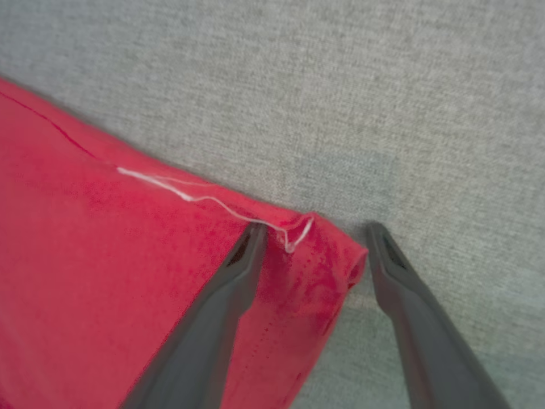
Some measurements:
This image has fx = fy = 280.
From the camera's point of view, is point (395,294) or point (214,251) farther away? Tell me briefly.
Point (214,251) is the farther one.
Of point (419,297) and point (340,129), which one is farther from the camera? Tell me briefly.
My answer is point (340,129).
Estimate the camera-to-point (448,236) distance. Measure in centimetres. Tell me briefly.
Estimated at 8.7 centimetres.
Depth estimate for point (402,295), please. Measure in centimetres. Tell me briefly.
Estimated at 7.1 centimetres.
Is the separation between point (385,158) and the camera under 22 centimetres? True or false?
true
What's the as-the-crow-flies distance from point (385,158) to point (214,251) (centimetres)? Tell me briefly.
Around 7.0 centimetres, point to point.
